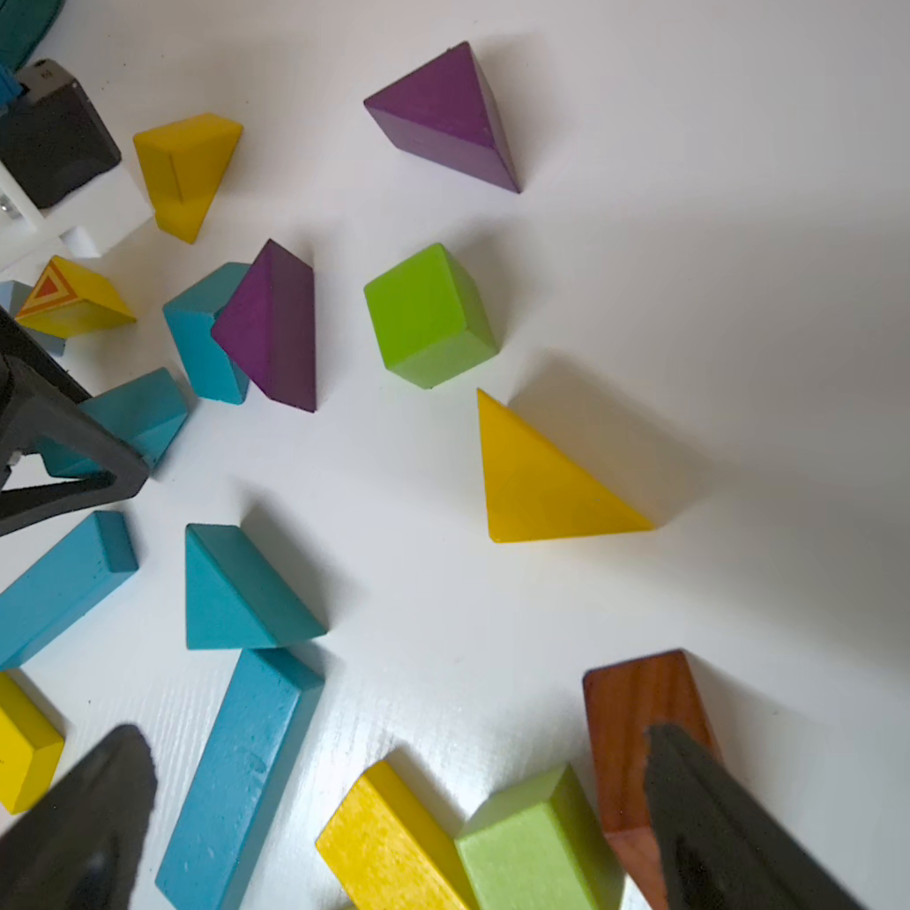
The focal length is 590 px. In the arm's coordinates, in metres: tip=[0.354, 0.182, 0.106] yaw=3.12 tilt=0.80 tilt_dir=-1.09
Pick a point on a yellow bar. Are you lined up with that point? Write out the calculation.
Yellow bar: at (398, 861)
Where the gripper would land if it went straight down: (532, 669)
Error right in the picture ≈ -0.041 m
Error up in the picture ≈ -0.053 m
Picture right, in the arm's axes = (cos(yaw), sin(yaw)) = (cos(3.12), sin(3.12)) = (-1.000, 0.022)
Picture up, in the arm's axes = (-sin(yaw), cos(yaw)) = (-0.022, -1.000)
Move = error right × picture right + error up × picture up = -0.041 × (-1.000, 0.022) + (-0.053) × (-0.022, -1.000) = (0.042, 0.052) m
Goal = tip + move = (0.354, 0.182) + (0.042, 0.052) = (0.396, 0.234) m
Distance to move = √(0.042² + 0.052²) = 0.067 m
Lined up (within 0.02 m)? 0.067 ≥ 0.02, so no
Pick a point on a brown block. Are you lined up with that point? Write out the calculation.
Brown block: at (627, 733)
Where the gripper would land if it went straight down: (532, 669)
Error right in the picture ≈ 0.027 m
Error up in the picture ≈ -0.010 m
Picture right, in the arm's axes = (cos(yaw), sin(yaw)) = (cos(3.12), sin(3.12)) = (-1.000, 0.022)
Picture up, in the arm's axes = (-sin(yaw), cos(yaw)) = (-0.022, -1.000)
Move = error right × picture right + error up × picture up = 0.027 × (-1.000, 0.022) + (-0.010) × (-0.022, -1.000) = (-0.027, 0.011) m
Goal = tip + move = (0.354, 0.182) + (-0.027, 0.011) = (0.327, 0.193) m
Distance to move = √((-0.027)² + 0.011²) = 0.029 m
Lined up (within 0.02 m)? 0.029 ≥ 0.02, so no
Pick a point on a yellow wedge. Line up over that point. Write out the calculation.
Yellow wedge: at (545, 473)
Where the gripper would land if it went straight down: (532, 669)
Error right in the picture ≈ 0.012 m
Error up in the picture ≈ 0.052 m
Picture right, in the arm's axes = (cos(yaw), sin(yaw)) = (cos(3.12), sin(3.12)) = (-1.000, 0.022)
Picture up, in the arm's axes = (-sin(yaw), cos(yaw)) = (-0.022, -1.000)
Move = error right × picture right + error up × picture up = 0.012 × (-1.000, 0.022) + 0.052 × (-0.022, -1.000) = (-0.013, -0.052) m
Goal = tip + move = (0.354, 0.182) + (-0.013, -0.052) = (0.341, 0.130) m
Distance to move = √((-0.013)² + (-0.052)²) = 0.054 m
Lined up before moving (within 0.02 m)? 0.054 ≥ 0.02, so no
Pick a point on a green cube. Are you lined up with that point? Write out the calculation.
Green cube: at (428, 315)
Where the gripper would land if it went straight down: (532, 669)
Error right in the picture ≈ -0.020 m
Error up in the picture ≈ 0.100 m
Picture right, in the arm's axes = (cos(yaw), sin(yaw)) = (cos(3.12), sin(3.12)) = (-1.000, 0.022)
Picture up, in the arm's axes = (-sin(yaw), cos(yaw)) = (-0.022, -1.000)
Move = error right × picture right + error up × picture up = -0.020 × (-1.000, 0.022) + 0.100 × (-0.022, -1.000) = (0.018, -0.100) m
Goal = tip + move = (0.354, 0.182) + (0.018, -0.100) = (0.372, 0.082) m
Distance to move = √(0.018² + (-0.100)²) = 0.102 m
Lined up (within 0.02 m)? 0.102 ≥ 0.02, so no
